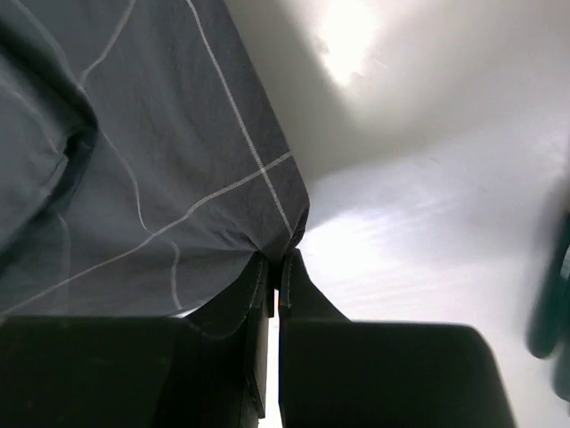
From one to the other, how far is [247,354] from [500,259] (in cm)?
14.5

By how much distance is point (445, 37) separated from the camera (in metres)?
0.125

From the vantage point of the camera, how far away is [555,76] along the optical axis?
120 mm

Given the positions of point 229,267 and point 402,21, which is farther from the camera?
point 229,267

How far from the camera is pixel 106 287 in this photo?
23.5 cm

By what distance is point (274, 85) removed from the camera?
0.153 m

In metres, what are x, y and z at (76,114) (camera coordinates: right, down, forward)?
(-0.112, -0.050, 0.179)

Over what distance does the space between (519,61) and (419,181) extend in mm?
57

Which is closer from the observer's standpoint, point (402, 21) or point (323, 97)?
point (402, 21)

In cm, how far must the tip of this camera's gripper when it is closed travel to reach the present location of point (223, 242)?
4.2

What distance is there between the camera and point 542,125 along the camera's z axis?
12.9 centimetres

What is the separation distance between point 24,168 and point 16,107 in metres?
0.042

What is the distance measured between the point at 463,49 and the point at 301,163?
0.080m

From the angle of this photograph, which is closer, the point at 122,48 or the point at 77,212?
the point at 122,48

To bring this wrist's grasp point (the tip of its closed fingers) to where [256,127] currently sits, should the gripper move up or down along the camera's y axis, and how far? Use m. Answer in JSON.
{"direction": "up", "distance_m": 0.055}

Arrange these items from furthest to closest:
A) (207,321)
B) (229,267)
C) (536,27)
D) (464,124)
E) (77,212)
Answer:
(77,212) → (229,267) → (464,124) → (536,27) → (207,321)

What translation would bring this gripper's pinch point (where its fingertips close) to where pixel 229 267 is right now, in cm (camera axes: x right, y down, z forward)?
(-2.8, 1.0, 3.5)

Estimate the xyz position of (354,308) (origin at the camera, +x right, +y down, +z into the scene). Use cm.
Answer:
(3.6, 5.7, 20.6)

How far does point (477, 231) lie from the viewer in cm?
15.8

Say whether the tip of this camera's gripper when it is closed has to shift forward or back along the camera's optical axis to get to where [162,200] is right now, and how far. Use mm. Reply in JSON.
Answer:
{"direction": "forward", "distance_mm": 37}

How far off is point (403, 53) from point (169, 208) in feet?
0.440

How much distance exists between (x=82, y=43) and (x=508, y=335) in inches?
10.07

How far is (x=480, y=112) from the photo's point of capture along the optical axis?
0.438ft

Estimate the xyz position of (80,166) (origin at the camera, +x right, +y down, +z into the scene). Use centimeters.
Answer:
(-12.1, -2.6, 19.8)

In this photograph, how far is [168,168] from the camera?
0.175 m

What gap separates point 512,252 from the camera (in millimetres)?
158

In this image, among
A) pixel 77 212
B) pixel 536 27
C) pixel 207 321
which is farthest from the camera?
pixel 77 212
